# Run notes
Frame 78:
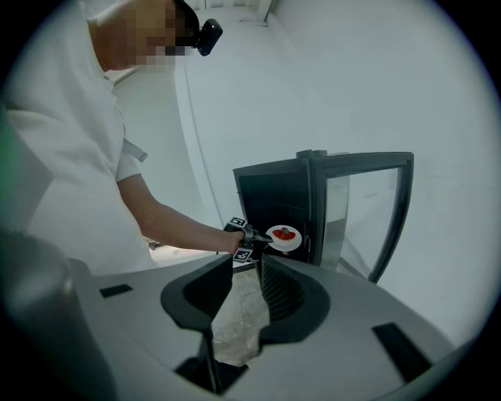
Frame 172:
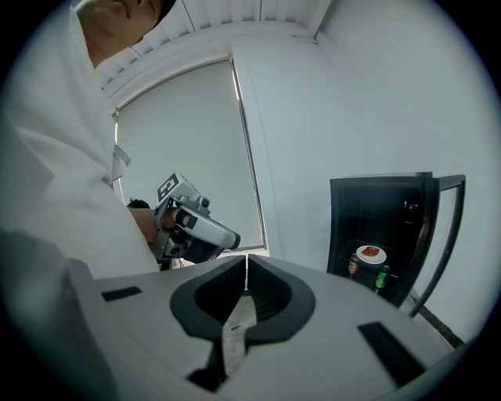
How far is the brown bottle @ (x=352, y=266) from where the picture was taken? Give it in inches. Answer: 20.6 inches
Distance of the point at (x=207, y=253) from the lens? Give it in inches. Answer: 7.5 inches
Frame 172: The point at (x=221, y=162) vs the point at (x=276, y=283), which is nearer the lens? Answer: the point at (x=276, y=283)
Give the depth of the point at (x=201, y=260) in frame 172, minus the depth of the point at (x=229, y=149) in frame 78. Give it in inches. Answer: -24.6 inches
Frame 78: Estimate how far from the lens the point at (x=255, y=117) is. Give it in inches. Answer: 30.1 inches
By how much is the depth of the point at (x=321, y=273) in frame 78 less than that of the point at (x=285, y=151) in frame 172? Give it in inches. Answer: 27.8 inches
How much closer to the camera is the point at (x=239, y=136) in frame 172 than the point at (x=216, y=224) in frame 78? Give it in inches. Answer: 5.8 inches
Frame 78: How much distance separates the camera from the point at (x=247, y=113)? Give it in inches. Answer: 29.6 inches
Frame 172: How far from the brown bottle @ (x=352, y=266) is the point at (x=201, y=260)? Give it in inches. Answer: 32.6 inches
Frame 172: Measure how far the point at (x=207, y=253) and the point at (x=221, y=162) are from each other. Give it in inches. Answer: 31.0 inches
